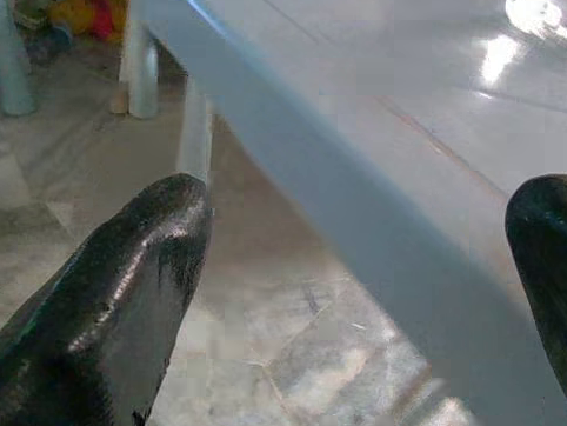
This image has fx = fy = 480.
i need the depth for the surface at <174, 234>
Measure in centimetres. 8.2 centimetres
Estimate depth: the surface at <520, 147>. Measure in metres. 0.170 metres
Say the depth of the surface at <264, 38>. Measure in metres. 0.205 metres
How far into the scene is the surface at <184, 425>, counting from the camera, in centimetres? 81.9 centimetres
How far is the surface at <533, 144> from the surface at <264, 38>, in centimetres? 11.8 centimetres
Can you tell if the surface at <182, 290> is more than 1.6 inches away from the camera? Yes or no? yes
